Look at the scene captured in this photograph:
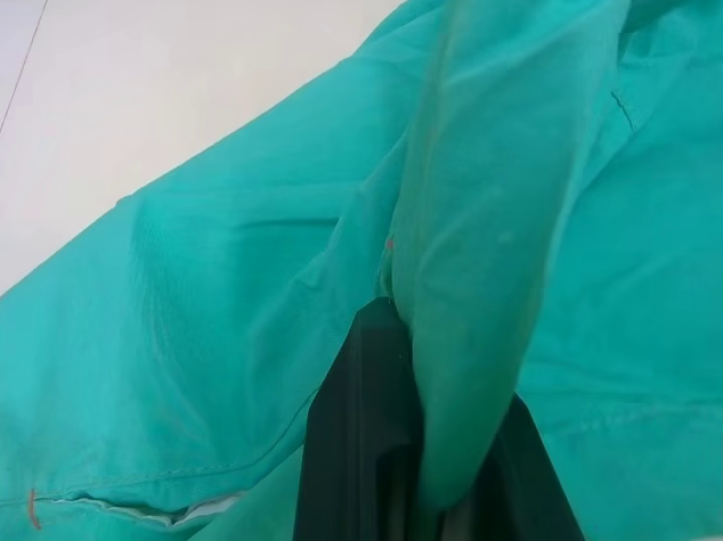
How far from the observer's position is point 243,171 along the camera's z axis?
0.148m

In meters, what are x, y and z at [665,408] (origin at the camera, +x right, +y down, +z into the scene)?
(0.075, 0.034, 0.110)

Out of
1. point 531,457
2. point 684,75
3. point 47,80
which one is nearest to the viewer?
point 531,457

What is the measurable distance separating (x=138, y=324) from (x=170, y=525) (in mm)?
63

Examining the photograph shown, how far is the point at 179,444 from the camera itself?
13.5 centimetres

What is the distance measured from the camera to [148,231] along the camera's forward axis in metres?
0.152

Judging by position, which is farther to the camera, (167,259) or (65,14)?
(65,14)

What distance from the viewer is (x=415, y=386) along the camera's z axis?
63 mm

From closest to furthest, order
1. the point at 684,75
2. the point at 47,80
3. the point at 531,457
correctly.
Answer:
the point at 531,457 < the point at 684,75 < the point at 47,80

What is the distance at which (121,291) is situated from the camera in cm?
14.9

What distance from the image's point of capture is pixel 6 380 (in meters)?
0.158

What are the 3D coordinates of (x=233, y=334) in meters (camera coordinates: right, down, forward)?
(-0.038, 0.019, 0.135)

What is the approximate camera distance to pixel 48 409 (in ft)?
0.502

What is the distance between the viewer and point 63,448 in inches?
5.96

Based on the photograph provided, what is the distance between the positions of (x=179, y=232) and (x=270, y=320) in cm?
4.7

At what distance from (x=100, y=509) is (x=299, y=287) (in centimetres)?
9.8

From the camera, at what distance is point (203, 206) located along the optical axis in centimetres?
14.9

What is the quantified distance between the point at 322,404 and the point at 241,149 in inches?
4.38

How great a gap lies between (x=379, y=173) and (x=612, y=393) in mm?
83

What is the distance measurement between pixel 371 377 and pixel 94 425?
129mm

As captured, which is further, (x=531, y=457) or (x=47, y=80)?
(x=47, y=80)

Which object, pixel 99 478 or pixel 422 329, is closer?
pixel 422 329

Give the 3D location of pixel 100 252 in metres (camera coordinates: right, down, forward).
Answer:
(-0.090, -0.006, 0.156)
